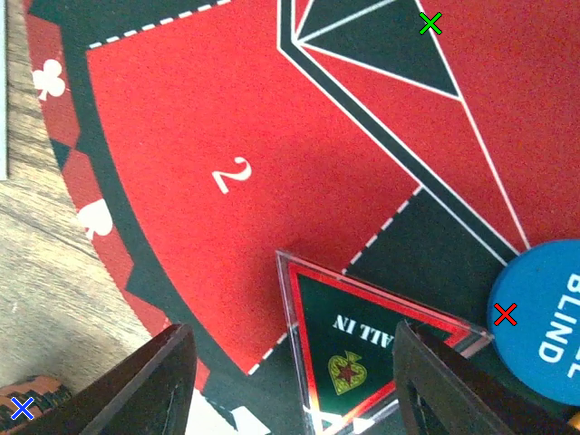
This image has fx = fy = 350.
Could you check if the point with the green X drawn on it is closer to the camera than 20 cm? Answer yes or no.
Yes

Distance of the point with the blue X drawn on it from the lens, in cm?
12.1 cm, roughly.

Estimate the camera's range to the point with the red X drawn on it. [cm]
Maybe 10.7 cm.

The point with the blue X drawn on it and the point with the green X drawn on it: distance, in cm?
About 19.1 cm.

